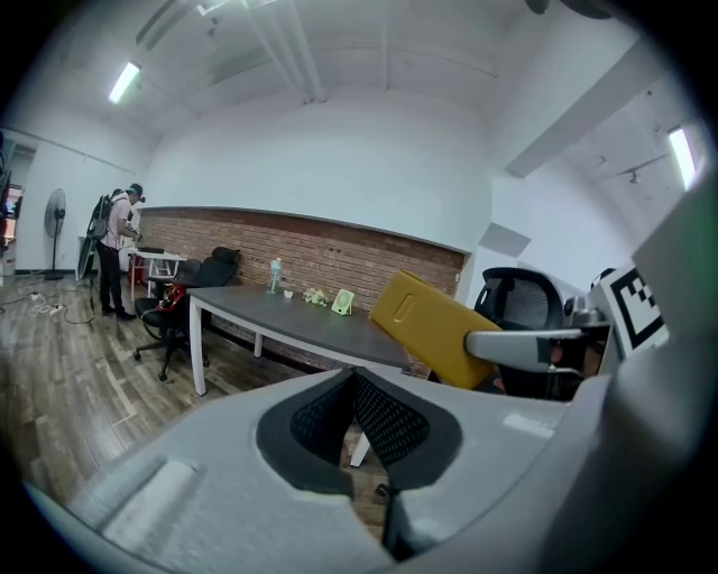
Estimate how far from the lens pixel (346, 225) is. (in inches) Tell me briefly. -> Pixel (346, 225) lies at roughly 57.8 inches from the camera.
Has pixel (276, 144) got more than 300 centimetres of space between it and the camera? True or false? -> False.
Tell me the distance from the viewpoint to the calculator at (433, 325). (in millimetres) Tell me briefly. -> The calculator at (433, 325) sits 177 millimetres from the camera.
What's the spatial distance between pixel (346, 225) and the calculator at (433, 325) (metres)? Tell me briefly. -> Between pixel (346, 225) and the calculator at (433, 325), the distance is 1.428 metres.
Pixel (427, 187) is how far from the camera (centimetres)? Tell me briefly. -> The z-distance from the camera to pixel (427, 187) is 123.8 centimetres.
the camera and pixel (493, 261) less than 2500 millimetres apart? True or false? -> True.
